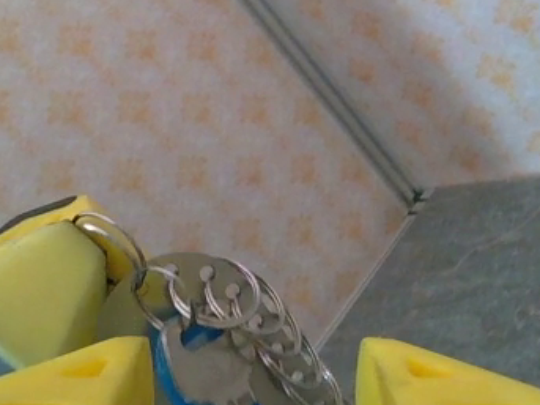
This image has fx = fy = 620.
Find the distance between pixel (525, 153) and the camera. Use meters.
roughly 0.82 meters
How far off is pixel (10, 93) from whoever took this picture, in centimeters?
roughly 77 centimeters
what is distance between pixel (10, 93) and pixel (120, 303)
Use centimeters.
roughly 70 centimeters
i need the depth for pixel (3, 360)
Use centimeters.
roughly 15 centimeters
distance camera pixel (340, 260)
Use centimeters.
roughly 100 centimeters
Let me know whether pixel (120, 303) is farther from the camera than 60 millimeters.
yep
